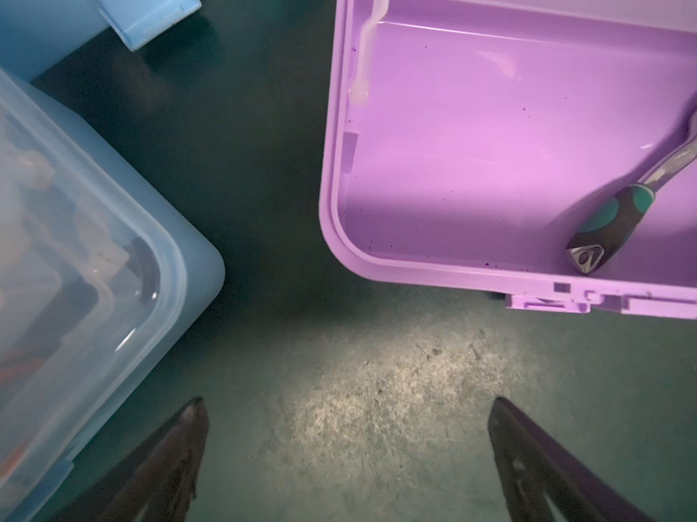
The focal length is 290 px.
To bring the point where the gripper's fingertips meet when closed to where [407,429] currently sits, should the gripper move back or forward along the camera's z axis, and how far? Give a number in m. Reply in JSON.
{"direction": "forward", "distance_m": 0.083}

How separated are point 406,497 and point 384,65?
24.6cm

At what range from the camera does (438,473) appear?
180 mm

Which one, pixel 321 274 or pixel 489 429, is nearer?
pixel 489 429

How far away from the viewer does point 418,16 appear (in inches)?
6.90

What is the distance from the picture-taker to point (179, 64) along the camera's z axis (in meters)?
0.174

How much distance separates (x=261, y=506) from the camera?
17.6 centimetres

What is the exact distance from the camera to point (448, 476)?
0.590ft

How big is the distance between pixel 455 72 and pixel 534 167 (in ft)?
0.241

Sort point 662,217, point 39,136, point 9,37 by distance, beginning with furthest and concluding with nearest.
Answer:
point 662,217 > point 9,37 > point 39,136

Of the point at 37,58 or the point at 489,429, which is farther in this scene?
the point at 37,58

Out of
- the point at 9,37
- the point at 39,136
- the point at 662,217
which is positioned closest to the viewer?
the point at 39,136

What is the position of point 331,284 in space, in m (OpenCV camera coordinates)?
(-0.010, 0.013, 0.177)

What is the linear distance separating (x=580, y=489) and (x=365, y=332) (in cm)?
12.2

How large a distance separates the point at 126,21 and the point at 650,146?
317 millimetres

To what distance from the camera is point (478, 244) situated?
179mm

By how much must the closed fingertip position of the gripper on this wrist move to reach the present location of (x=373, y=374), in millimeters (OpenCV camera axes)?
(15, 16, 82)

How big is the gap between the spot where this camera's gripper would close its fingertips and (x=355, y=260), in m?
0.050

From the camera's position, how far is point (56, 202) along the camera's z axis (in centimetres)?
9.1

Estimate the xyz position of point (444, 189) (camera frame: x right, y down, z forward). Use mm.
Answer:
(59, -41, 179)

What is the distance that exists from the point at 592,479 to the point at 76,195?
0.524 feet

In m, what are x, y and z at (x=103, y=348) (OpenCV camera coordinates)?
(-0.081, 0.027, 0.097)

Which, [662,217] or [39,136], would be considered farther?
[662,217]

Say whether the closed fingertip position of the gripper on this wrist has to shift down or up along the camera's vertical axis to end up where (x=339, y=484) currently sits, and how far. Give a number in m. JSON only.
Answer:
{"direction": "down", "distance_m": 0.077}

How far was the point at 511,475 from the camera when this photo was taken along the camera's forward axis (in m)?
0.086

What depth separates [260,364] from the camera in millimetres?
176

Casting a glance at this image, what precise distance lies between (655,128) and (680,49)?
0.051 m
